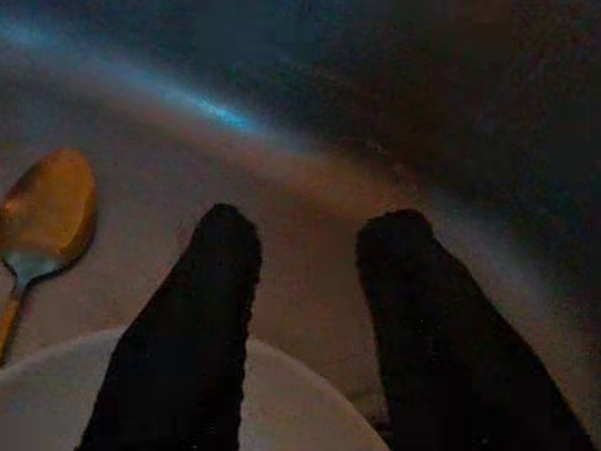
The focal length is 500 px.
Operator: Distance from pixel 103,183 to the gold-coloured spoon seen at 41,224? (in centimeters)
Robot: 4.1 cm
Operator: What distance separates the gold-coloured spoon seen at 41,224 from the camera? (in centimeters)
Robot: 21.3 cm
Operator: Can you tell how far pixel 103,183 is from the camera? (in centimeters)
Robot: 24.4 cm
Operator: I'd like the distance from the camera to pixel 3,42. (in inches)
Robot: 9.8 in
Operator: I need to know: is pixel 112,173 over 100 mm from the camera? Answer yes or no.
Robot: Yes
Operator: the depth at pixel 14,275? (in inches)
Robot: 8.2 in
